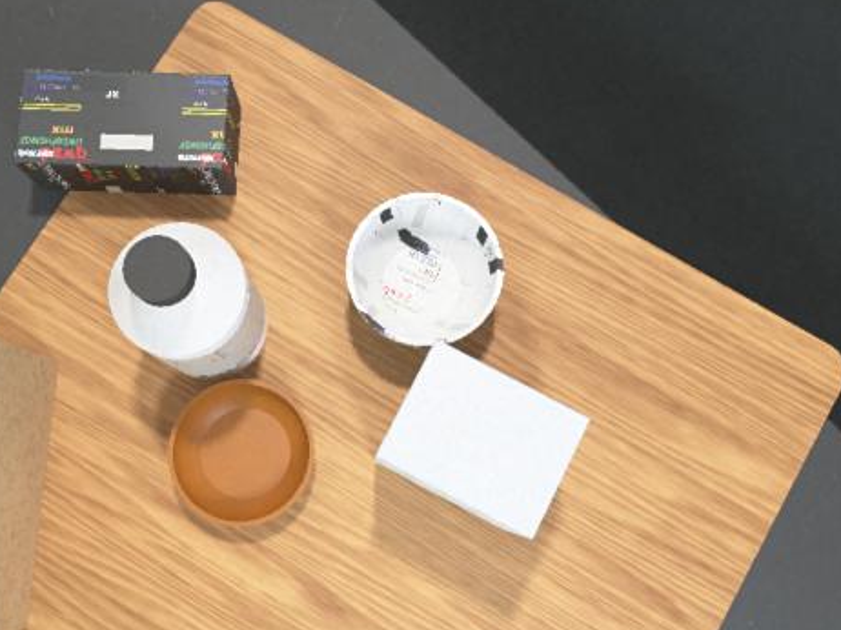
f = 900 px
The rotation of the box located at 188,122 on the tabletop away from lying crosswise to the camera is 1°.
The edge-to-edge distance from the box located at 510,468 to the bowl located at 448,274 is 5 millimetres.
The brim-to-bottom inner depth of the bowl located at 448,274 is 39 millimetres.
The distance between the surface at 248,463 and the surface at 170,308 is 132 millimetres.
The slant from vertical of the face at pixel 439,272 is 90°.
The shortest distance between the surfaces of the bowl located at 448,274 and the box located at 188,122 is 81 millimetres.
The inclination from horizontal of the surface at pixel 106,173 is 89°.
